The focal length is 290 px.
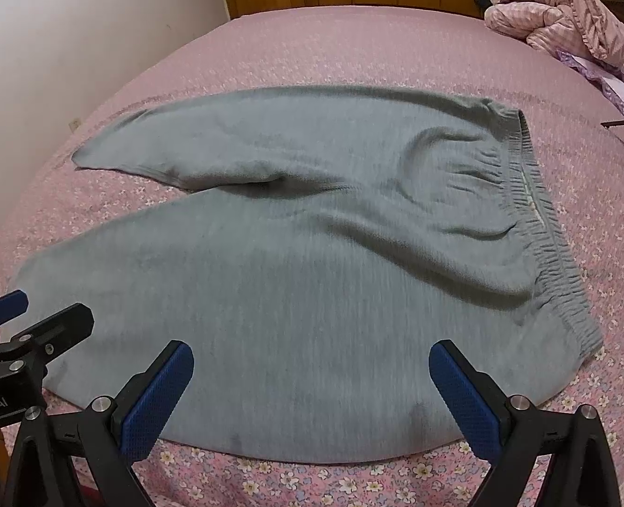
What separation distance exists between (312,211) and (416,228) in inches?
2.87

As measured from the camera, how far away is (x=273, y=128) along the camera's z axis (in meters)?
0.284

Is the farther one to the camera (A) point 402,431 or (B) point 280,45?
(B) point 280,45

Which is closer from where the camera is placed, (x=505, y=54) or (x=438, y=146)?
(x=438, y=146)

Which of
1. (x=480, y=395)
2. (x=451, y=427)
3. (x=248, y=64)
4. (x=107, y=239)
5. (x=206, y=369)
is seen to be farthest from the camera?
(x=248, y=64)

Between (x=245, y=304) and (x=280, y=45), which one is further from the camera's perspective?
(x=280, y=45)

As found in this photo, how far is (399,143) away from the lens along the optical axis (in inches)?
9.60

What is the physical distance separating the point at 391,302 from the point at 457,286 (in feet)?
0.146

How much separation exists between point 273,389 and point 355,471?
7.1 cm

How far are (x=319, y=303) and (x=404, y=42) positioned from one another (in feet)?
2.092

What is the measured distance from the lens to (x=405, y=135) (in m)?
0.255

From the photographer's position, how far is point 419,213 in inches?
7.91

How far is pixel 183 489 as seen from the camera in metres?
0.124

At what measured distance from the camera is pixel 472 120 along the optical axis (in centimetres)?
26.8

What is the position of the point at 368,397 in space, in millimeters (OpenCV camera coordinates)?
(31, 79, 145)

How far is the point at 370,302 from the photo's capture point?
0.170 meters

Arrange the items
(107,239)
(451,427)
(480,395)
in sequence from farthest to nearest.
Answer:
(107,239), (451,427), (480,395)

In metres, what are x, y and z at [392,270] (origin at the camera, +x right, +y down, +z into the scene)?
(0.050, 0.010, 0.177)

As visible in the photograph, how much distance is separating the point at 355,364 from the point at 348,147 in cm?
18.5

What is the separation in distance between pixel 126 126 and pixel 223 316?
17.70 inches

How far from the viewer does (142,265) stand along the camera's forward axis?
0.683 feet

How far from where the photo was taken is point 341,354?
15.9 cm

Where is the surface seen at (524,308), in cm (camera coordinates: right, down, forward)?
(14.1, 3.5, 15.2)
